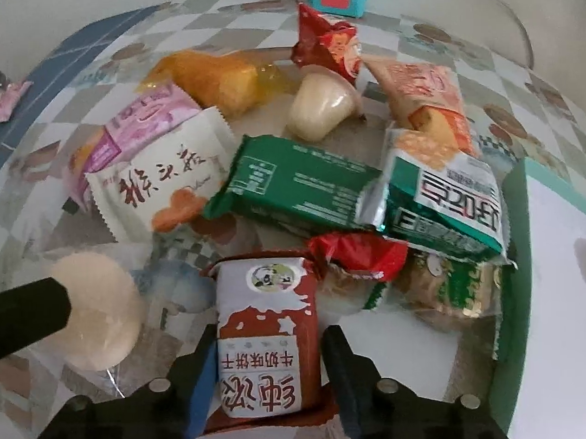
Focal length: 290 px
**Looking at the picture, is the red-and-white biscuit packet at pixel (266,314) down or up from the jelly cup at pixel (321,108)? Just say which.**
down

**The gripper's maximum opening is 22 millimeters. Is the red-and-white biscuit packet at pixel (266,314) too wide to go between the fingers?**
yes

